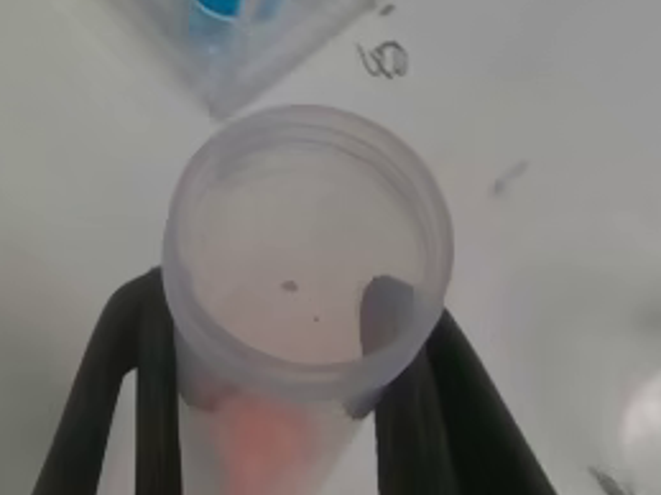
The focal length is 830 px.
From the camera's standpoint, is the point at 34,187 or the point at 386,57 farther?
the point at 386,57

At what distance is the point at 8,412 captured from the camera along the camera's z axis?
0.794 feet

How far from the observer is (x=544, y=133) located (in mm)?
337

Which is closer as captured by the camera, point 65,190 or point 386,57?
point 65,190

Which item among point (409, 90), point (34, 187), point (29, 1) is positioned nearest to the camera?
point (34, 187)

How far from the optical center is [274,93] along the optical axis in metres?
0.309

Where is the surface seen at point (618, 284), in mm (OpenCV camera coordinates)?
(104, 15, 322)

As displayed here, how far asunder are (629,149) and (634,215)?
2.8cm

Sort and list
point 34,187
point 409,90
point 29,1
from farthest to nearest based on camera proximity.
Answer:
1. point 409,90
2. point 29,1
3. point 34,187

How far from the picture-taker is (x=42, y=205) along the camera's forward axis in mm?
269

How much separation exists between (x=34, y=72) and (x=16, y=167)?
0.037 meters

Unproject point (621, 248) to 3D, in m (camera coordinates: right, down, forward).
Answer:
(0.106, 0.002, 0.328)

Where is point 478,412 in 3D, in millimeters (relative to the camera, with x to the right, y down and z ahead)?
(17, 19, 97)

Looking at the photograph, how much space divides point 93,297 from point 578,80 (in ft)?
0.684

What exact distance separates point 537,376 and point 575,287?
0.038 meters

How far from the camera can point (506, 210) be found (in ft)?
1.049

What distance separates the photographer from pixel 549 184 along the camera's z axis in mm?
329

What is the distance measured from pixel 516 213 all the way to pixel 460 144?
33 millimetres

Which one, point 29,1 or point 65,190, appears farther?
point 29,1

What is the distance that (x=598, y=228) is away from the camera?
0.328 meters

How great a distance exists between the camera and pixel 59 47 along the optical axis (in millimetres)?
292

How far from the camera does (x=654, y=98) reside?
357 mm

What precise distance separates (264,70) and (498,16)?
10.3cm
